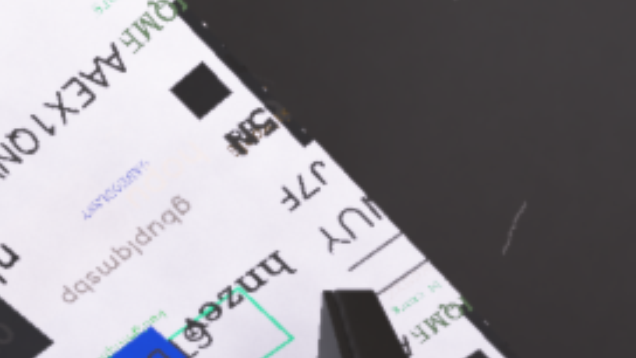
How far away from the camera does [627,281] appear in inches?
8.22

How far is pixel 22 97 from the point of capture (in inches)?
6.55

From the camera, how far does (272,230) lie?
0.622ft

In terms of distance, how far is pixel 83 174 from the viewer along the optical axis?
177 millimetres

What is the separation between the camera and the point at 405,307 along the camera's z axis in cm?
20.4

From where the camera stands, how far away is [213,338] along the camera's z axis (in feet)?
0.661
